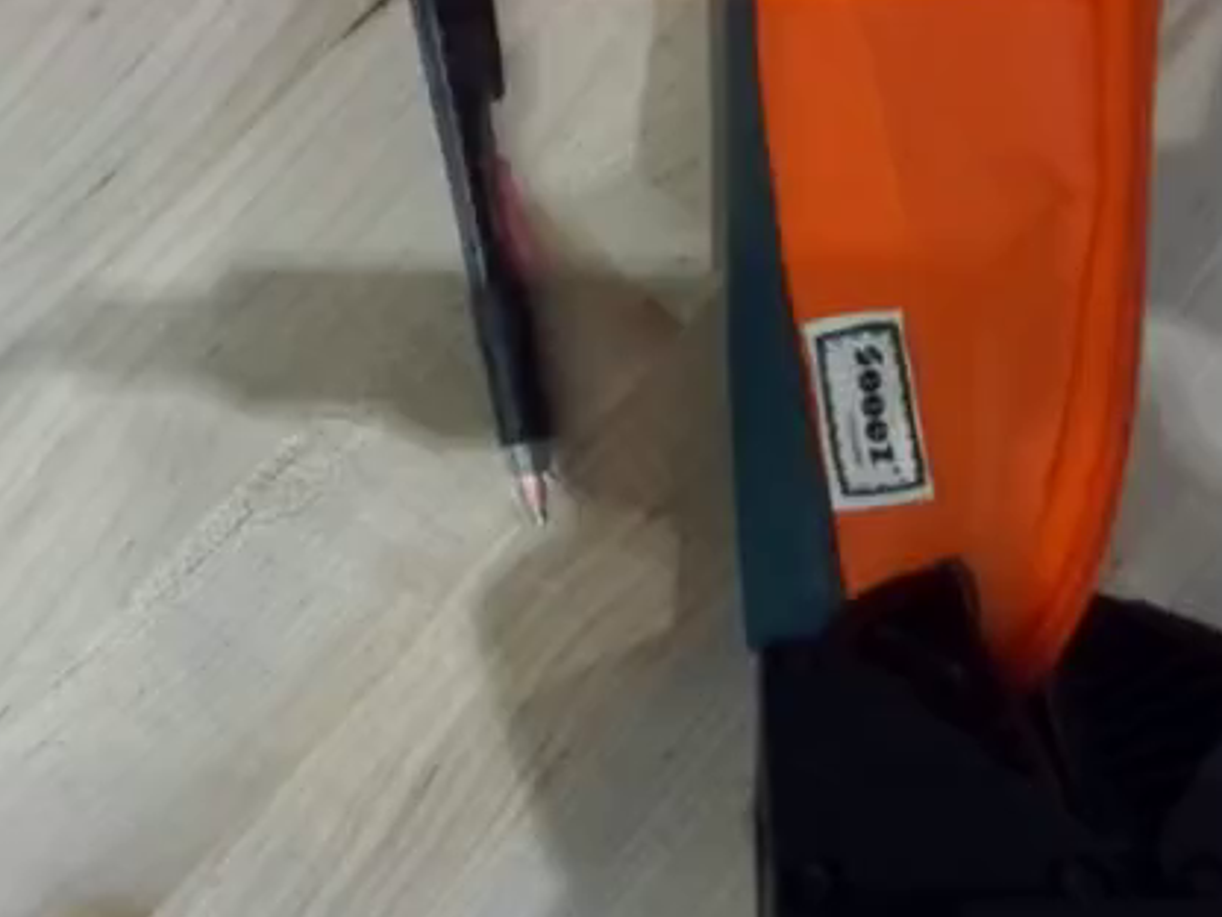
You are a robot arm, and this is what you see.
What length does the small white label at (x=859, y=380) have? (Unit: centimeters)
3.4 cm
